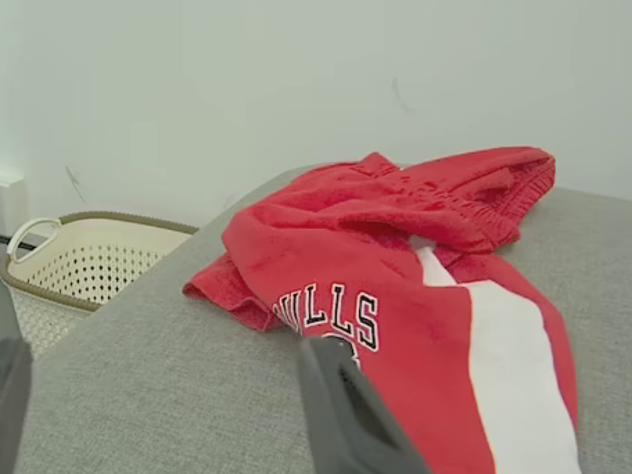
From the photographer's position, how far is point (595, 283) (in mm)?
385

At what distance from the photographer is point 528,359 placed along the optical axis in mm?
295

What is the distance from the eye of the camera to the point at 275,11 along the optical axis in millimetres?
742

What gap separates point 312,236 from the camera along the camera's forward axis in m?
0.322

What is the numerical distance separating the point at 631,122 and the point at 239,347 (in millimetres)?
498

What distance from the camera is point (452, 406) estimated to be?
0.883 ft

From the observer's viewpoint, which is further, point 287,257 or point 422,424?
point 287,257

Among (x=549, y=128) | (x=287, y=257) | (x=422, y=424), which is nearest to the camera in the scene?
(x=422, y=424)

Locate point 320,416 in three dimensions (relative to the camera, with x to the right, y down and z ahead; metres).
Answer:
(0.001, 0.024, 0.090)

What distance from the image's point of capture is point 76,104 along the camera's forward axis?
852 mm

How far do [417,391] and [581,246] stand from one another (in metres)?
0.197

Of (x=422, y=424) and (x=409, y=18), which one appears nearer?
(x=422, y=424)

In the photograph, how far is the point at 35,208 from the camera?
927 millimetres

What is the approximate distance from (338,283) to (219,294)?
0.072 meters

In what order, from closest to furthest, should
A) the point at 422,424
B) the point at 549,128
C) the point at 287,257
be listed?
the point at 422,424
the point at 287,257
the point at 549,128

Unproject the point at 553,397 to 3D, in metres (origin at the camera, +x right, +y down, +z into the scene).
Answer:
(0.091, 0.064, 0.286)

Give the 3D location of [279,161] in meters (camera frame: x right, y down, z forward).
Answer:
(-0.044, -0.086, 0.795)

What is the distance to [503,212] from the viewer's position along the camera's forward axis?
1.470 ft

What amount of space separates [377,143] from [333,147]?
4.8 centimetres

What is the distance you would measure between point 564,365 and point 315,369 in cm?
23.8

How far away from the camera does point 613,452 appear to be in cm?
27.5

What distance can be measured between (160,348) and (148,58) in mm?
563
